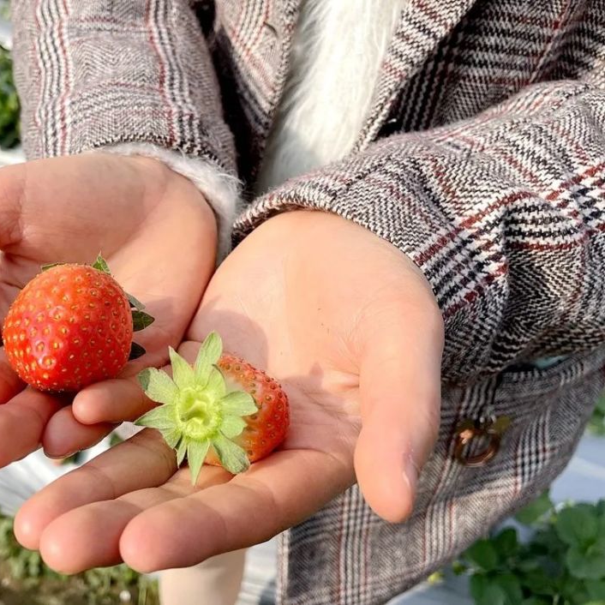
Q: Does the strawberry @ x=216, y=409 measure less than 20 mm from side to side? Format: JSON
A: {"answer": false}
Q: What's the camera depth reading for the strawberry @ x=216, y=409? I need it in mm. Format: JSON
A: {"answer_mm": 312}
